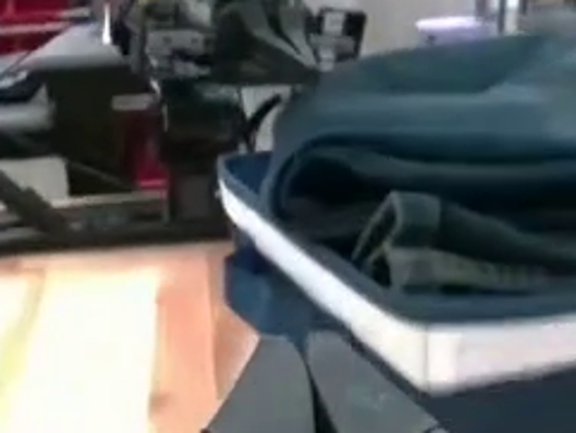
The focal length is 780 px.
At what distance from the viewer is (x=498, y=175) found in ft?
1.106

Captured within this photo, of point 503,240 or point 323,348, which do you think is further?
point 503,240

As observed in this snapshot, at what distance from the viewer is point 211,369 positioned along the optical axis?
0.526 metres

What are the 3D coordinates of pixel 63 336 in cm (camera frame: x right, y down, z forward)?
(-17.4, 9.2, 58.0)

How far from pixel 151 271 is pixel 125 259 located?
44mm

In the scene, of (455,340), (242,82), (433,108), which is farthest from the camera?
(242,82)

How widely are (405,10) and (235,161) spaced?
90.09 inches

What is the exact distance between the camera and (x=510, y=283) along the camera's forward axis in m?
0.313

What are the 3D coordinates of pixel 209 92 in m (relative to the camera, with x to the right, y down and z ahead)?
(-0.075, -0.115, 0.717)

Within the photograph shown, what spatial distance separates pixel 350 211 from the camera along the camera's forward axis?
1.161ft

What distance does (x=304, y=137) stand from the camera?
0.364m

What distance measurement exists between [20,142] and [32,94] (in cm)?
14.7

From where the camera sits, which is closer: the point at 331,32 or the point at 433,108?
the point at 433,108

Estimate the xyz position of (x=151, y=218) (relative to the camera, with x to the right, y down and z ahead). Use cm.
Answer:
(-14.3, 0.3, 79.2)

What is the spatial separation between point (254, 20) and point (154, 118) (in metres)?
0.234

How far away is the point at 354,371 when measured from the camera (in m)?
0.093

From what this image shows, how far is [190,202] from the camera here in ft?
2.546

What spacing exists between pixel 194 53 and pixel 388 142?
257 millimetres

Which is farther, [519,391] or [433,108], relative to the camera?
[433,108]

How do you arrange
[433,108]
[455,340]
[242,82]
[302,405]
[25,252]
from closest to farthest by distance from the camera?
[302,405], [455,340], [433,108], [242,82], [25,252]

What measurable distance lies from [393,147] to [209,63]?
0.838 ft

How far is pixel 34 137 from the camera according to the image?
112.0cm

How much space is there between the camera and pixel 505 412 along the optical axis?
32.9cm
